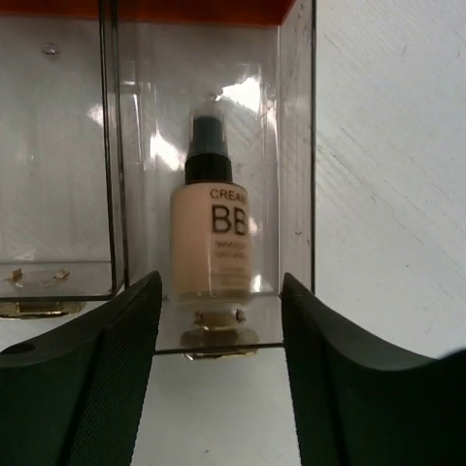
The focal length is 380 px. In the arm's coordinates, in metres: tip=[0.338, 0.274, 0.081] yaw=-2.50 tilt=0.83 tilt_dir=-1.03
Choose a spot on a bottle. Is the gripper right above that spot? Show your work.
Bottle: pixel (219, 222)
Where the gripper would land: (218, 277)
Offset right in the image ≈ 0.000 m
Offset up in the image ≈ 0.022 m
Image right, in the arm's axes = (cos(yaw), sin(yaw)) = (cos(-2.50), sin(-2.50)) = (-0.801, -0.598)
Image up, in the arm's axes = (-sin(yaw), cos(yaw)) = (0.598, -0.801)
Move = offset right × image right + offset up × image up = 0.000 × (-0.801, -0.598) + 0.022 × (0.598, -0.801) = (0.013, -0.018) m
Target = tip + move = (0.338, 0.274) + (0.013, -0.018) = (0.351, 0.256) m
Length of the move = √(0.013² + (-0.018)²) = 0.022 m
Lined up (within 0.02 m)? 0.022 ≥ 0.02, so no
